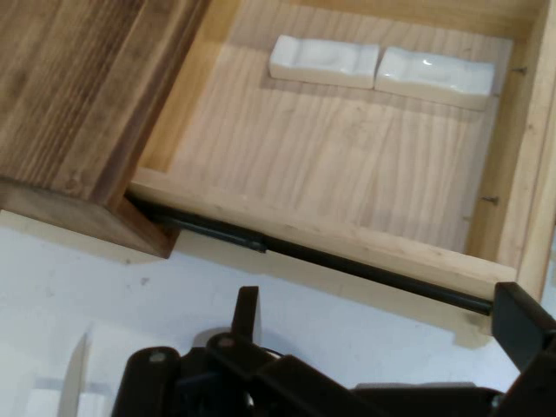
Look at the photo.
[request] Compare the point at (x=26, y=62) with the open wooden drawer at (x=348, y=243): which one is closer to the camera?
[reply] That's the open wooden drawer at (x=348, y=243).
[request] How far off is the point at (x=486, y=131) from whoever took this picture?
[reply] Roughly 488 millimetres from the viewpoint.
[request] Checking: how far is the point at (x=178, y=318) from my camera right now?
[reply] Depth: 487 millimetres.
